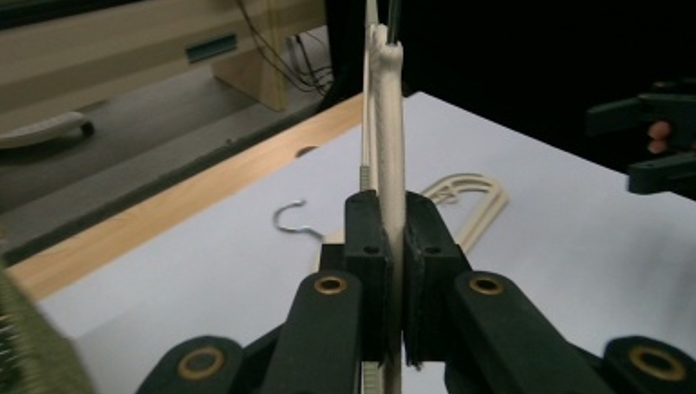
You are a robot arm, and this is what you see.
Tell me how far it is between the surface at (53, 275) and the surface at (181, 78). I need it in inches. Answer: Around 75.8 in, point to point.
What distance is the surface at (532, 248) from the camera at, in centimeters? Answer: Around 43.8 cm.
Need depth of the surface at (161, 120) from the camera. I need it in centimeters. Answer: I'd estimate 179.4 cm.
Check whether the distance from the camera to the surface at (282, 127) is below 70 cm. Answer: No
